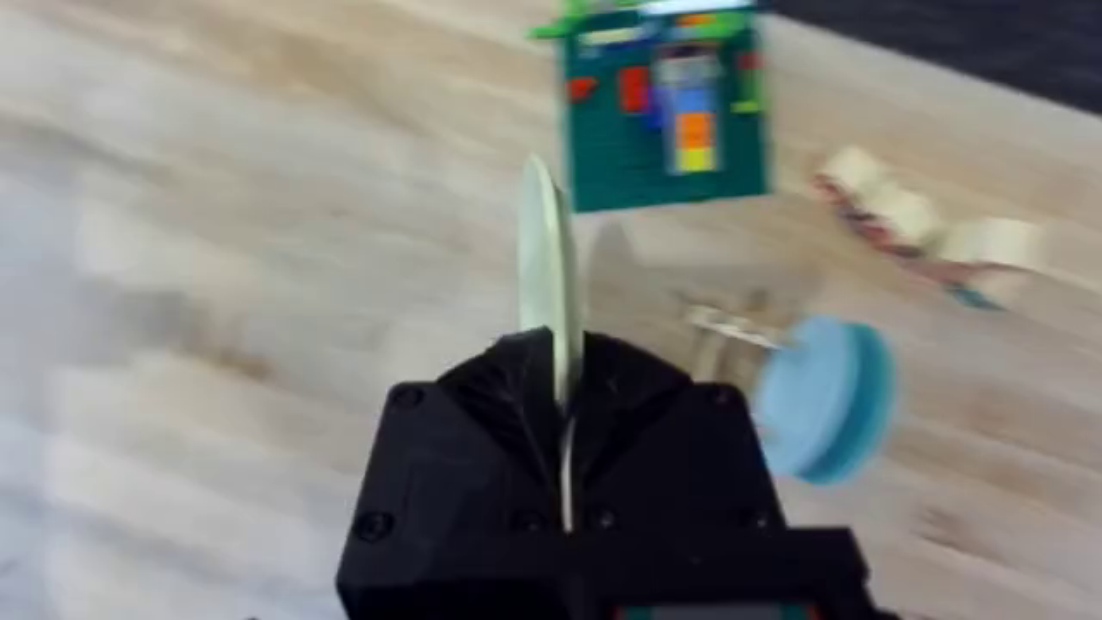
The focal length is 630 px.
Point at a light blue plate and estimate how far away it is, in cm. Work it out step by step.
Position in the image: (858, 440)
Opposite edges: (832, 482), (881, 339)
Size in the image = sqrt((881 - 832)**2 + (482 - 339)**2) = 151 px
Actual size ~ 9.5 cm
Distance from the camera = focal length * actual size / size in the image = 630 * 9.5 / 151 = 39.6 cm
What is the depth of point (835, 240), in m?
0.498
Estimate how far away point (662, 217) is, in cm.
50.2
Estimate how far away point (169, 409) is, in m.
0.502
